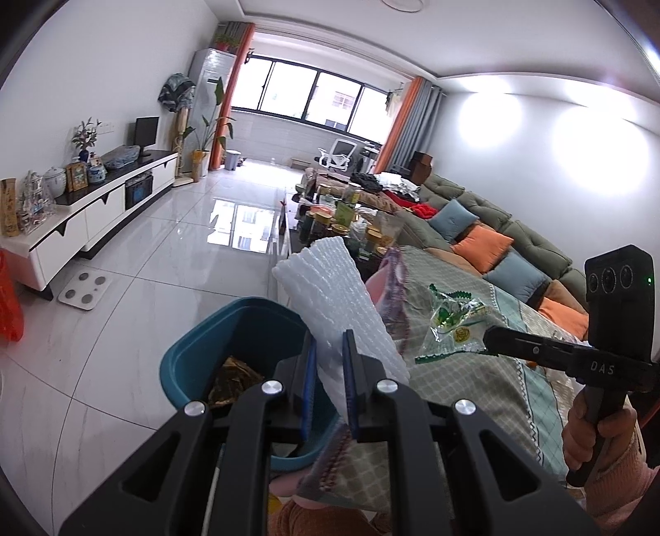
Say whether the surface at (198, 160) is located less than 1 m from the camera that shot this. No.
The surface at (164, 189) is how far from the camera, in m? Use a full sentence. Looking through the camera, the surface at (164, 189) is about 2.04 m away.
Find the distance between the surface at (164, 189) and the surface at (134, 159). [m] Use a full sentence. The 3D distance between the surface at (164, 189) and the surface at (134, 159) comes to 0.58 m.
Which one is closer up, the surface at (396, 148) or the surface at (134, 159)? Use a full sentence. Between the surface at (396, 148) and the surface at (134, 159), the one more in the foreground is the surface at (134, 159).
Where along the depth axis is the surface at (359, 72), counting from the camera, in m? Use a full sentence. The camera depth at the surface at (359, 72) is 3.60 m.
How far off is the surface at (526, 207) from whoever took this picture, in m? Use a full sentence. The surface at (526, 207) appears at a camera distance of 1.80 m.
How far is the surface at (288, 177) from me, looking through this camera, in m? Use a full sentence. The camera is separated from the surface at (288, 177) by 3.86 m.
